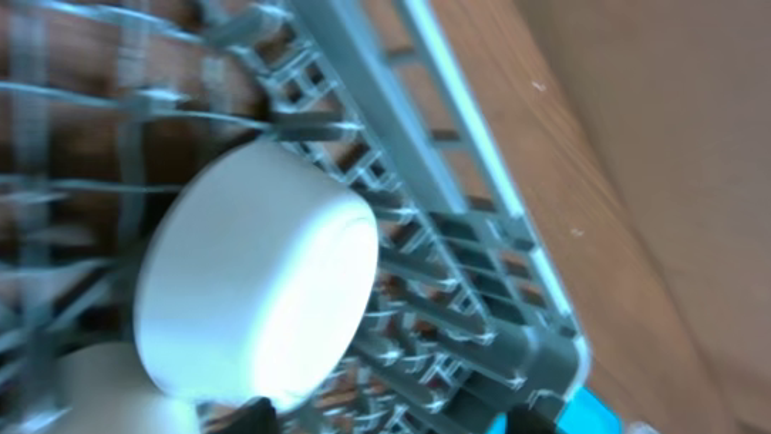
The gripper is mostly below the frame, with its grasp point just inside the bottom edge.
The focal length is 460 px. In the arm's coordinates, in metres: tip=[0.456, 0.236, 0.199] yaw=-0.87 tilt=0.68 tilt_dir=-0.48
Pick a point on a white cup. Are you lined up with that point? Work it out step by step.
White cup: pixel (256, 276)
Where the gripper would land if lowered straight down: (237, 306)
Gap right in the image ≈ 0.008 m
Gap up in the image ≈ 0.011 m
Image right, in the arm's axes = (cos(yaw), sin(yaw)) = (cos(-0.87), sin(-0.87)) = (0.645, -0.764)
Image up, in the arm's axes = (-sin(yaw), cos(yaw)) = (0.764, 0.645)
Move = gap right · image right + gap up · image up = 0.008 · (0.645, -0.764) + 0.011 · (0.764, 0.645) = (0.014, 0.001) m
Goal = tip + move = (0.456, 0.236) + (0.014, 0.001) = (0.470, 0.237) m
Distance to move = √(0.014² + 0.001²) = 0.014 m
Lined up (within 0.02 m)? 0.014 < 0.02, so yes
